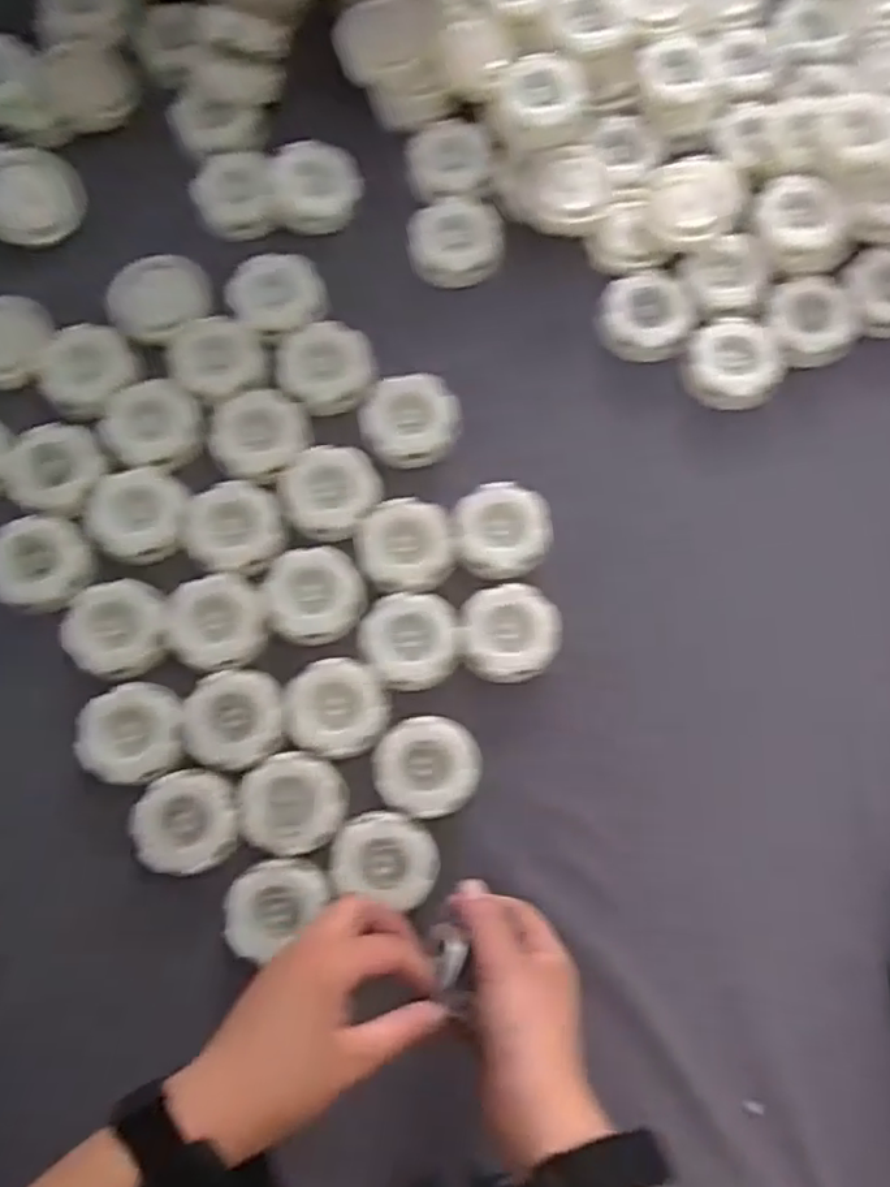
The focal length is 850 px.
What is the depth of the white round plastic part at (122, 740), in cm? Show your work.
Opposite edges: (74, 740), (183, 740)
Real size ≈ 7.7 cm
Size in the image = 183 − 74 = 109 px
Distance = focal length × real size ÷ size in the image = 850 × 7.7 ÷ 109 = 60.0 cm
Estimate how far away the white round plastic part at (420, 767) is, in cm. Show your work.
Opposite edges: (373, 767), (482, 767)
Real size ≈ 7.4 cm
Size in the image = 482 − 373 = 109 px
Distance = focal length × real size ÷ size in the image = 850 × 7.4 ÷ 109 = 57.7 cm
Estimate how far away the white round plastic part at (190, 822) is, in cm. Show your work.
Opposite edges: (128, 822), (238, 822)
Real size ≈ 7.3 cm
Size in the image = 238 − 128 = 110 px
Distance = focal length × real size ÷ size in the image = 850 × 7.3 ÷ 110 = 56.4 cm
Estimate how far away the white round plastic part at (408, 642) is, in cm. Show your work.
Opposite edges: (358, 642), (458, 642)
Real size ≈ 7.0 cm
Size in the image = 458 − 358 = 100 px
Distance = focal length × real size ÷ size in the image = 850 × 7.0 ÷ 100 = 59.5 cm
